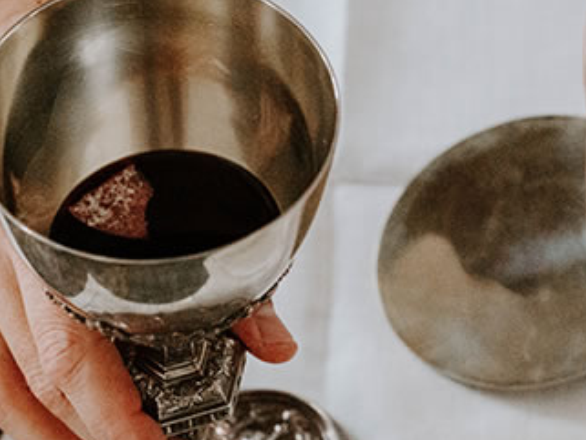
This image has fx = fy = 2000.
How far back from the lens is the red wine in chalice? No need to be exact.
~28 inches
I need the actual distance from the round metal plate at pixel [521, 260] to the red wine in chalice at pixel [163, 207], not the on-screen one. No need to be exact.
~10 inches
what is distance of the round metal plate to the camera
No need to be exact.
~36 inches
the surface at [94, 395] vs the surface at [517, 26], which is further away
the surface at [517, 26]
Any idea how far the surface at [517, 26] is from the surface at [559, 340]? No need to be exact.
~8 inches
